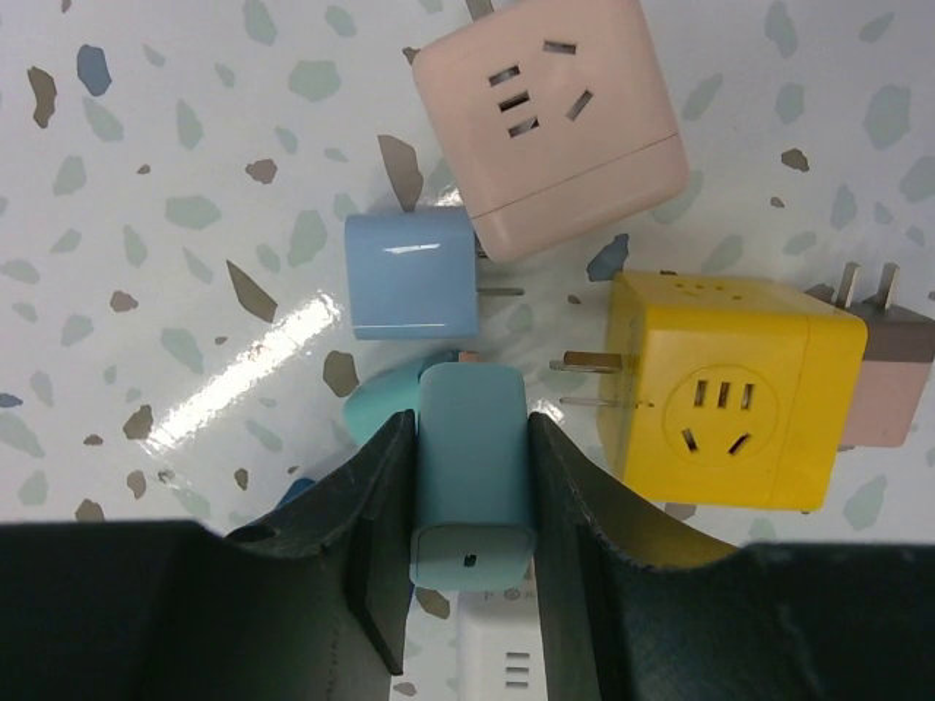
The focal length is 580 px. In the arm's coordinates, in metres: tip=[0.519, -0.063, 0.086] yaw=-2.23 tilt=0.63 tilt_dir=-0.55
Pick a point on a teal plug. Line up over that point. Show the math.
Teal plug: at (475, 526)
Where the gripper would land: (473, 428)
Offset right in the image ≈ 0.004 m
Offset up in the image ≈ -0.008 m
Image right, in the arm's axes = (cos(yaw), sin(yaw)) = (cos(-2.23), sin(-2.23)) = (-0.612, -0.790)
Image up, in the arm's axes = (-sin(yaw), cos(yaw)) = (0.790, -0.612)
Move = offset right × image right + offset up × image up = 0.004 × (-0.612, -0.790) + (-0.008) × (0.790, -0.612) = (-0.009, 0.002) m
Target = tip + move = (0.519, -0.063) + (-0.009, 0.002) = (0.510, -0.061) m
Distance to move = √((-0.009)² + 0.002²) = 0.009 m
Already lined up (within 0.02 m)? 0.009 < 0.02, so yes
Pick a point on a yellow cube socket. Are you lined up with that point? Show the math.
Yellow cube socket: at (725, 402)
Where the gripper would land: (473, 428)
Offset right in the image ≈ 0.067 m
Offset up in the image ≈ 0.005 m
Image right, in the arm's axes = (cos(yaw), sin(yaw)) = (cos(-2.23), sin(-2.23)) = (-0.612, -0.790)
Image up, in the arm's axes = (-sin(yaw), cos(yaw)) = (0.790, -0.612)
Move = offset right × image right + offset up × image up = 0.067 × (-0.612, -0.790) + 0.005 × (0.790, -0.612) = (-0.037, -0.056) m
Target = tip + move = (0.519, -0.063) + (-0.037, -0.056) = (0.482, -0.119) m
Distance to move = √((-0.037)² + (-0.056)²) = 0.067 m
Lined up (within 0.02 m)? 0.067 ≥ 0.02, so no
